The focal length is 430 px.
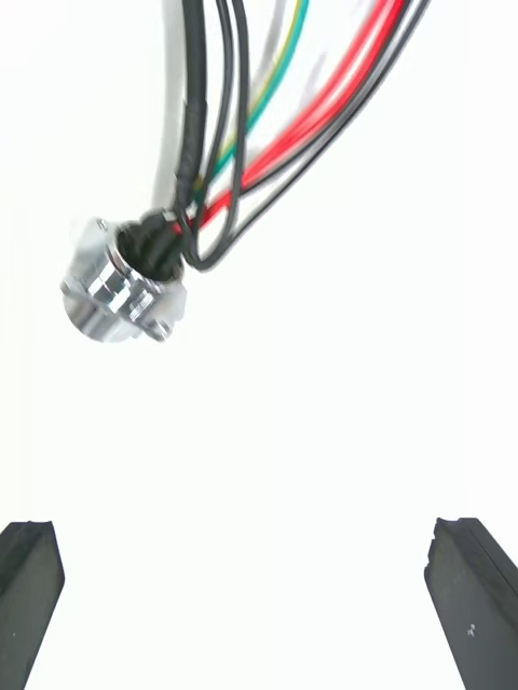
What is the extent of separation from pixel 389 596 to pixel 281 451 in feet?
0.451

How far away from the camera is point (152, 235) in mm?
115

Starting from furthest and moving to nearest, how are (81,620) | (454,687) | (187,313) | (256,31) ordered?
(454,687)
(81,620)
(187,313)
(256,31)

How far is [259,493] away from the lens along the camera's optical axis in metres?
0.192

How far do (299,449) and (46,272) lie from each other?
119 millimetres

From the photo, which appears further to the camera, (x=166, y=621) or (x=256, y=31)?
(x=166, y=621)

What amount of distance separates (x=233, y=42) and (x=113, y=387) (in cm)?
11.6

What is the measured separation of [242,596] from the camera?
23.0 centimetres

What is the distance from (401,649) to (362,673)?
0.035m

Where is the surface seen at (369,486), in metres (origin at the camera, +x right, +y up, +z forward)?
(0.053, -0.067, 0.198)

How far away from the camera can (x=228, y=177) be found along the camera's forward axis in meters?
0.124

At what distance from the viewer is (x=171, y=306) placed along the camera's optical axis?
0.131 metres

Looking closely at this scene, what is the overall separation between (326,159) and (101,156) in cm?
6.5

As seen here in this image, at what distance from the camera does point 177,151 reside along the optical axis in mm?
121

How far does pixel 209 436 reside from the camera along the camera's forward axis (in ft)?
0.568

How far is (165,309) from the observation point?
128 millimetres

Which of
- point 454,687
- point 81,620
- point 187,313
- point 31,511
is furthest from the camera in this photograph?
point 454,687

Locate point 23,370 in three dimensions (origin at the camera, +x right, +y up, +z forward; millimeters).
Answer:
(-83, -10, 150)

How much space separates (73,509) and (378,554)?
15.5 centimetres

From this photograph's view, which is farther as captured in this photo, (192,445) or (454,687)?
(454,687)

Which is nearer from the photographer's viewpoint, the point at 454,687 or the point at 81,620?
the point at 81,620

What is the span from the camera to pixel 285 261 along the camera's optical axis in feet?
0.461

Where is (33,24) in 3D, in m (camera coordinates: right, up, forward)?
(-0.055, 0.079, 0.104)
